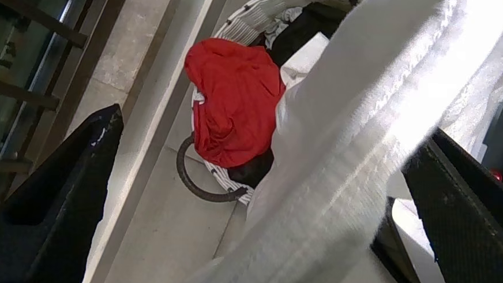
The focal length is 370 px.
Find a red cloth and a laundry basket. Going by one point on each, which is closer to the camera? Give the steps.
Red cloth: pixel (232, 70), depth: about 57.8 cm
Laundry basket: pixel (252, 18), depth: about 65.1 cm
Comparison: 57.8 < 65.1
Closer: red cloth
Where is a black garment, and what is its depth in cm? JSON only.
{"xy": [247, 174], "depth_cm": 62.5}
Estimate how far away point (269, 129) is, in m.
0.583
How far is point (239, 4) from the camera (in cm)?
98.9
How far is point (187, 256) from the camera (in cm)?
95.6
